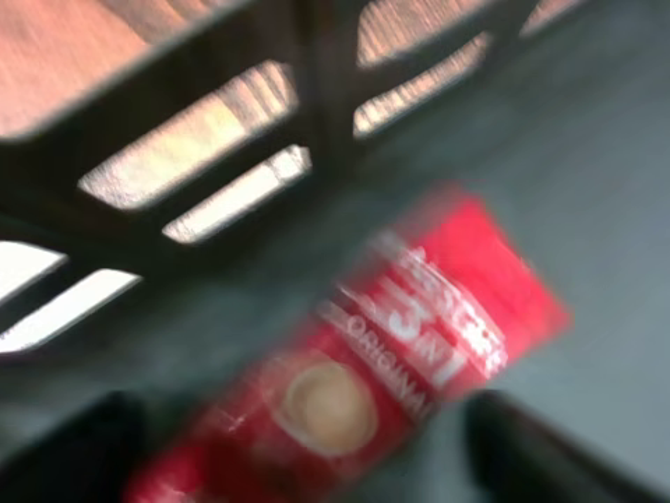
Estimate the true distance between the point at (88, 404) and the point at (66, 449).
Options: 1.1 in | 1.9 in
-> 1.1 in
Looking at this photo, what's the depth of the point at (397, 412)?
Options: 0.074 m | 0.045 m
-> 0.074 m
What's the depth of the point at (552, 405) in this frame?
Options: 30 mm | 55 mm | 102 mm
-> 102 mm
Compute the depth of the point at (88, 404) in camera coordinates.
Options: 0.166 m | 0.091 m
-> 0.091 m
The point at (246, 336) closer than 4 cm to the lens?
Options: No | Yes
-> No
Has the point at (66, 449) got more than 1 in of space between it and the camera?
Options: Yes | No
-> Yes
